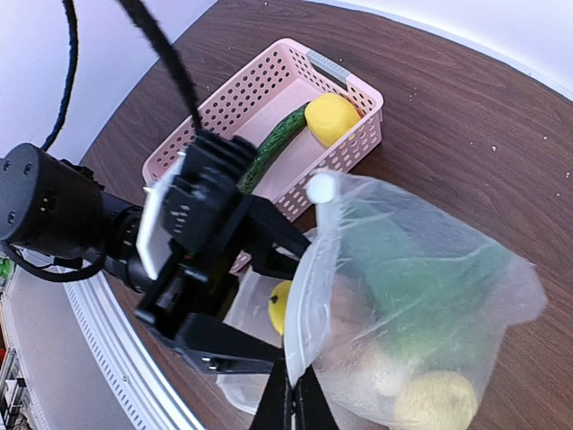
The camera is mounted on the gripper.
1. Estimate depth: the spot at (263, 111).
The spot at (263, 111) sits about 471 mm away.
2. Estimate depth: the spot at (277, 98).
The spot at (277, 98) sits about 470 mm away.
3. Estimate depth: the spot at (298, 49).
The spot at (298, 49) sits about 383 mm away.
4. Estimate depth: the spot at (489, 283).
The spot at (489, 283) sits about 262 mm away.
5. Estimate depth: the spot at (129, 382).
The spot at (129, 382) sits about 405 mm away.
6. Estimate depth: the spot at (72, 194).
The spot at (72, 194) sits about 137 mm away.
7. Let me know the depth of the spot at (82, 304).
499 mm or so.
8. Measure the spot at (277, 98) to the spot at (129, 382), straight line.
It's about 534 mm.
